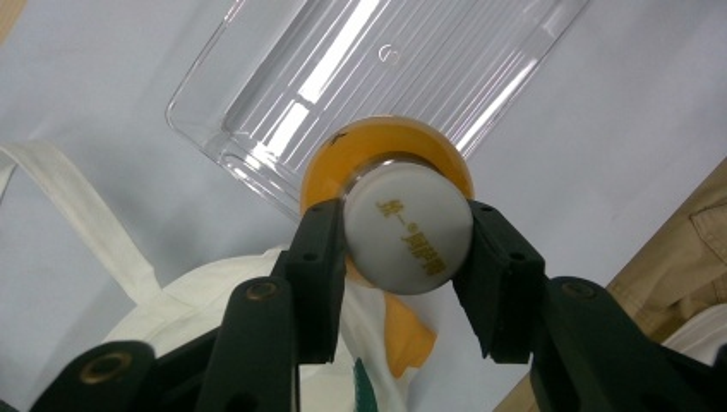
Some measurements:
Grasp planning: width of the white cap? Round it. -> roughly 3 cm
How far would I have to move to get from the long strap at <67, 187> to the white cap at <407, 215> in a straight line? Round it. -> roughly 25 cm
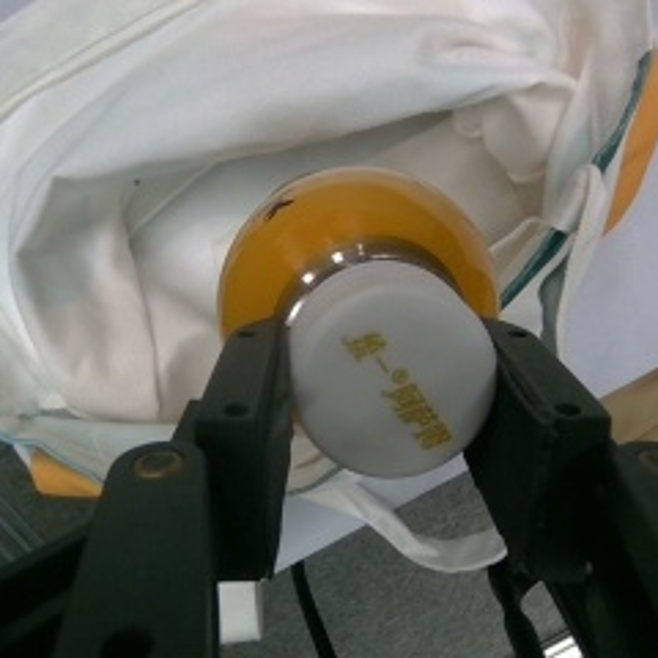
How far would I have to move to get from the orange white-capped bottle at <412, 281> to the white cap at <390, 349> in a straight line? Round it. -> roughly 1 cm
